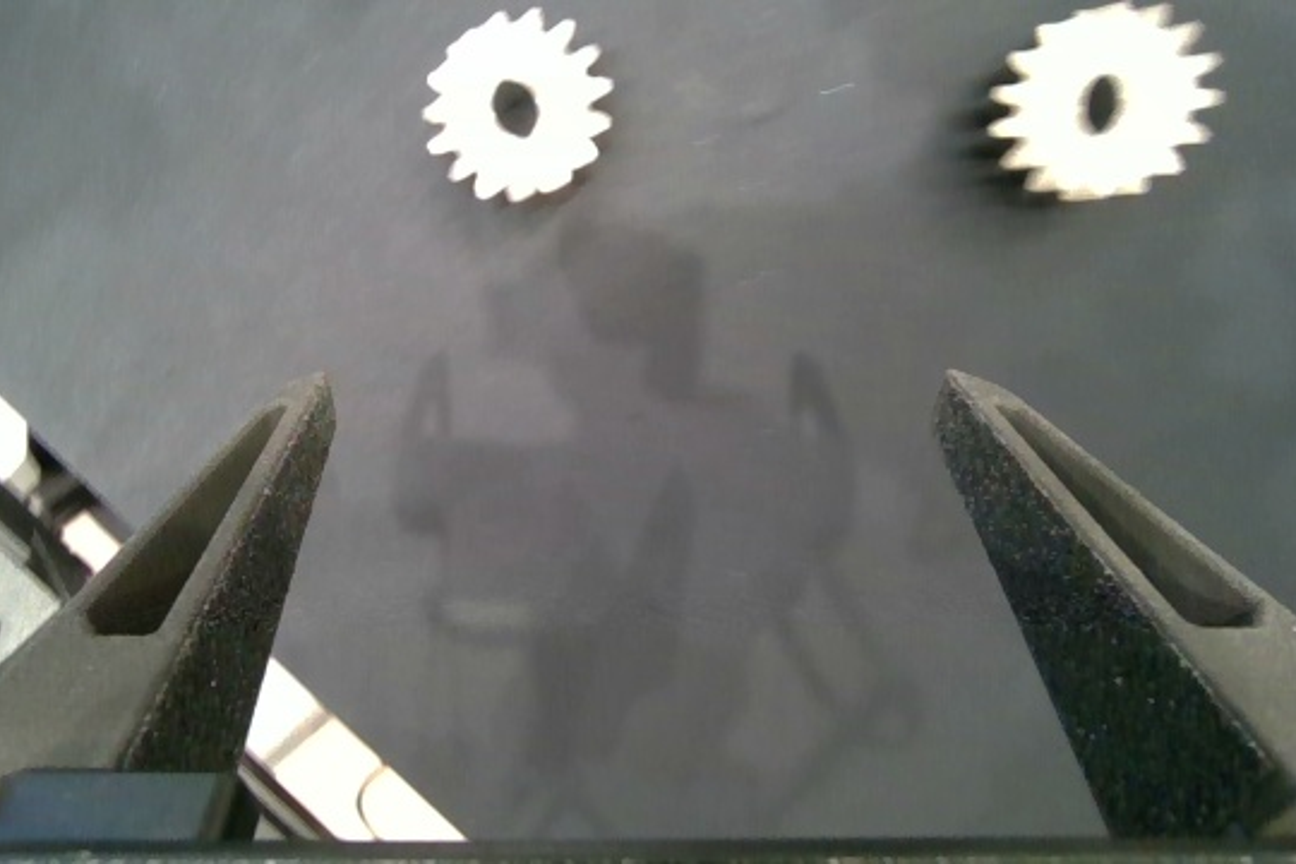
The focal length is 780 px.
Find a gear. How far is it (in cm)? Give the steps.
Position in the image: (512, 56)
Edges: (452, 167), (581, 49)
Apparent size = √((581 − 452)² + (167 − 49)²) = 175 px
Real size ≈ 4.2 cm
Distance = focal length × real size / apparent size = 780 × 4.2 / 175 = 18.7 cm
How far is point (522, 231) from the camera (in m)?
0.215
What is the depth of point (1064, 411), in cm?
21.4
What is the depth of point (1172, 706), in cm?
7.3
